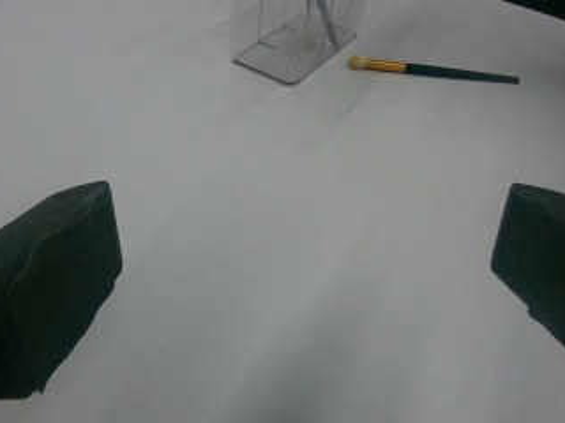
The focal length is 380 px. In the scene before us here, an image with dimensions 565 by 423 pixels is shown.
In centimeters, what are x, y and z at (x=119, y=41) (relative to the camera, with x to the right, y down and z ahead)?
(-13.2, -13.7, 30.6)

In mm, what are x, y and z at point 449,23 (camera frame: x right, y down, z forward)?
(181, -205, 416)

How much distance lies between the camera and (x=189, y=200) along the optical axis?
204mm

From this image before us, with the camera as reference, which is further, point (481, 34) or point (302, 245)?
point (481, 34)

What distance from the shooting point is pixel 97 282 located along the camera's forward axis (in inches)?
3.02

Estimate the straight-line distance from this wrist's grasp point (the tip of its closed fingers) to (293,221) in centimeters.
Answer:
9.7

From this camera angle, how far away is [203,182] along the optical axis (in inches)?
8.42

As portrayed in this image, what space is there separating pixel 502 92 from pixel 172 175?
288mm

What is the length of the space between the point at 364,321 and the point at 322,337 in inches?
0.84

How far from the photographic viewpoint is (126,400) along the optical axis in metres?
0.137

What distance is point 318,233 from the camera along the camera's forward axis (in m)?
0.200

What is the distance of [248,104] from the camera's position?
0.269 metres

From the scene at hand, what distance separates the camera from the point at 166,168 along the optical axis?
0.715 feet

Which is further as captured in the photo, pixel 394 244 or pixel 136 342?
pixel 394 244

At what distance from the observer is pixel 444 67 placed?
1.098 ft

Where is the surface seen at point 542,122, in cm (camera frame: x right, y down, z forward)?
(20.8, -7.1, 30.6)

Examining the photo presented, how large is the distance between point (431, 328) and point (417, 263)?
0.035 m

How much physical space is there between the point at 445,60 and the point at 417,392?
0.310 metres

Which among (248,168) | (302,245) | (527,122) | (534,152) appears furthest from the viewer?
(527,122)

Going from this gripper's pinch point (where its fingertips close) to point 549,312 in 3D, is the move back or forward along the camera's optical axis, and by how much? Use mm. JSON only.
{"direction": "back", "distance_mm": 34}

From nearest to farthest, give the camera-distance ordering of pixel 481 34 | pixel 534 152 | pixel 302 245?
pixel 302 245 < pixel 534 152 < pixel 481 34

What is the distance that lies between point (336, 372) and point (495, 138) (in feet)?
0.723

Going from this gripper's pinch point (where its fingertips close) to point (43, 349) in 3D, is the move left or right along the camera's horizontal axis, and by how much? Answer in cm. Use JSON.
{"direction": "left", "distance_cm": 4.3}

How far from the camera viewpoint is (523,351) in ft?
0.556

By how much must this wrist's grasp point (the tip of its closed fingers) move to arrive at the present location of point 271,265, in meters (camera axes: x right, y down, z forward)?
(-0.009, 0.030, 0.076)

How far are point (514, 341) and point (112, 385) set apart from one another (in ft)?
0.560

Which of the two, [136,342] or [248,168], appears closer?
[136,342]
